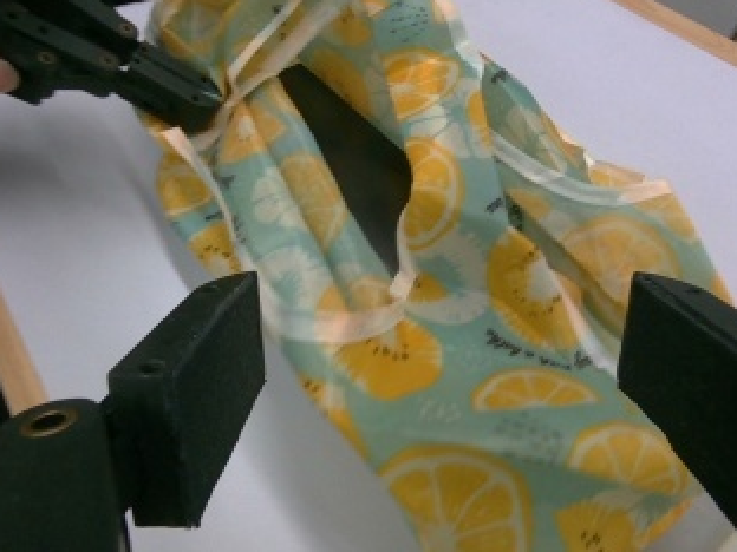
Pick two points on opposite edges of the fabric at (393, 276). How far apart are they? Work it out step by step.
Actual size ≈ 14.5 cm
Edges: (288, 358), (568, 141)
Size in pixels = √((568 - 288)² + (358 - 141)²) = 354 px
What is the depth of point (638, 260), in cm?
18.4
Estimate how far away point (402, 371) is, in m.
0.173
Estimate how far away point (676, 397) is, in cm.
8.6
